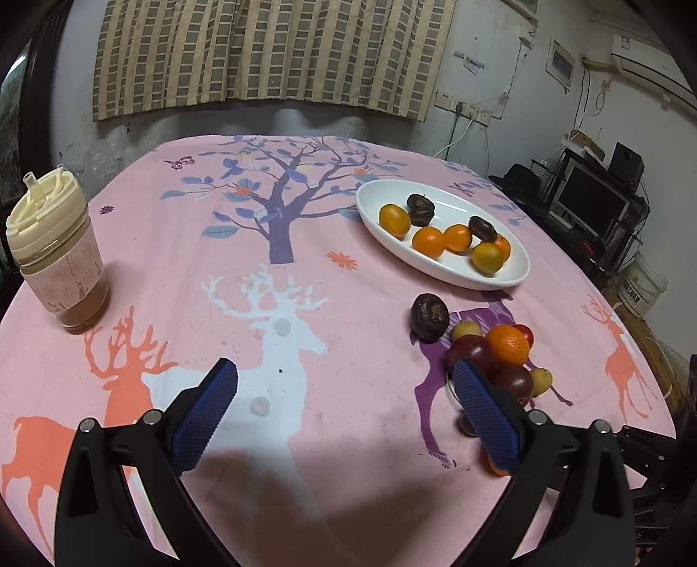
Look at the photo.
Query: Distance of the pink tablecloth located at (270, 314) from the lens? (Unit: inches)
Result: ~8.1 inches
Query: Distance of point (161, 151) from the lens? (Unit: inches)
Result: ~17.3 inches
Query: Distance of point (351, 401) from the lens? (Unit: inches)
Result: ~6.6 inches
Query: Distance of point (452, 156) from the lens? (Unit: inches)
Result: ~45.5 inches
Query: Distance of point (449, 187) from the lens? (Unit: inches)
Result: ~21.8 inches
Query: Distance of point (320, 394) from the lens? (Unit: inches)
Result: ~6.6 inches
Query: In this photo, does point (164, 325) lie less than 4.7 inches from the point the shot was taken from? Write 1 for yes and 0 for no.
Result: 0
